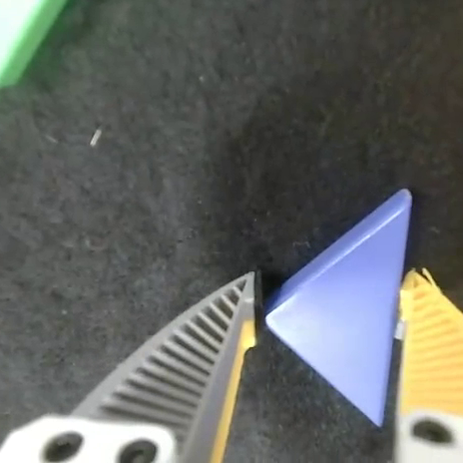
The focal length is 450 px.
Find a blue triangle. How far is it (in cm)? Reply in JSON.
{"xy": [332, 312], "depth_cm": 11.5}
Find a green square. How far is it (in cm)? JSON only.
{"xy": [15, 13], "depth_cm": 8.7}
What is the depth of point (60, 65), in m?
0.099
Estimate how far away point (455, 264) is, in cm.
11.7
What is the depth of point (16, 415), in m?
0.140
